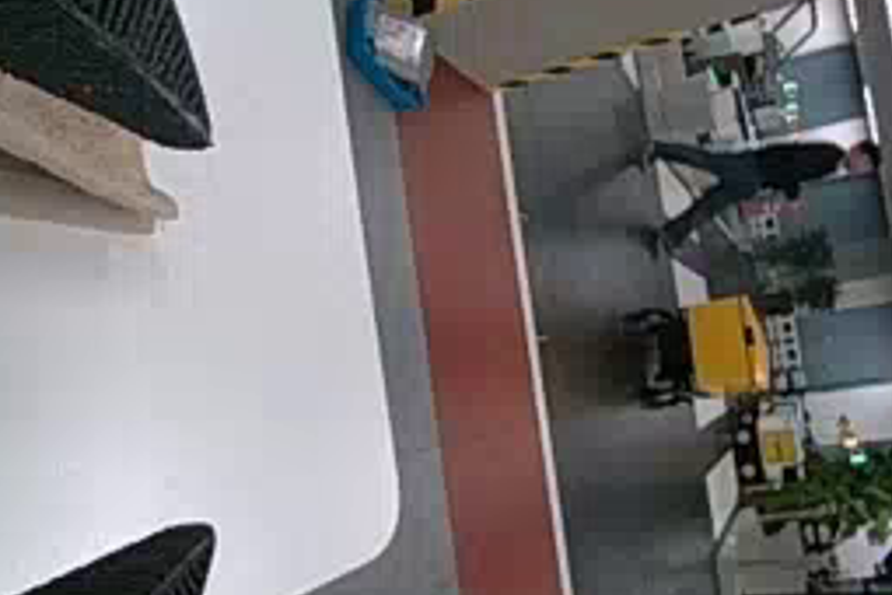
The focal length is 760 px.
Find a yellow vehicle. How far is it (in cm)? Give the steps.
Pixel: (708, 341)
Edges: (649, 359), (767, 342)
Apparent size = √((767 - 649)² + (359 - 342)²) = 119 px
True size ≈ 71.7 cm
Distance from the camera = focal length · true size / apparent size = 760 · 71.7 / 119 = 457.9 cm
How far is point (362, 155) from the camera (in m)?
2.055
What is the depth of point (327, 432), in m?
0.422
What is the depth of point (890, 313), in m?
13.628
